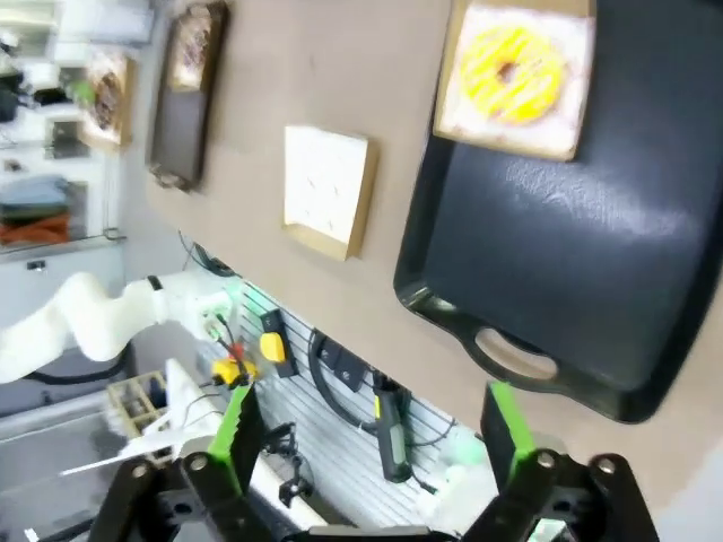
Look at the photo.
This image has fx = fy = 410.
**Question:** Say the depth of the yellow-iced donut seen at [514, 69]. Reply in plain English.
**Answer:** The range from the camera to the yellow-iced donut seen at [514, 69] is 0.291m.

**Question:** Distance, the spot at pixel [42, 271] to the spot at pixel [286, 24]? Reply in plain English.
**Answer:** The real-world distance between the spot at pixel [42, 271] and the spot at pixel [286, 24] is approximately 4.207m.

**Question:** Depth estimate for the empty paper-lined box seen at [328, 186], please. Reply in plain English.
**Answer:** The empty paper-lined box seen at [328, 186] appears at a camera distance of 0.495m.

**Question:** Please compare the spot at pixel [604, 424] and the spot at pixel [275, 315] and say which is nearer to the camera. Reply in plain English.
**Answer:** Between the spot at pixel [275, 315] and the spot at pixel [604, 424], the nearer to the camera turns out to be the spot at pixel [604, 424].

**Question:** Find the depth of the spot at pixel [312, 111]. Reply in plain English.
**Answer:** The scene depth at the spot at pixel [312, 111] is 0.507m.

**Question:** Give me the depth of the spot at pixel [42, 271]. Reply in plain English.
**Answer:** The range from the camera to the spot at pixel [42, 271] is 3.284m.

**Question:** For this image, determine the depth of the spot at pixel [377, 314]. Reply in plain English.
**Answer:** The estimated depth of the spot at pixel [377, 314] from the camera is 0.489m.

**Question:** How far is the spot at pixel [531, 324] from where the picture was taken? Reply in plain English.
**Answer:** The scene depth at the spot at pixel [531, 324] is 0.357m.

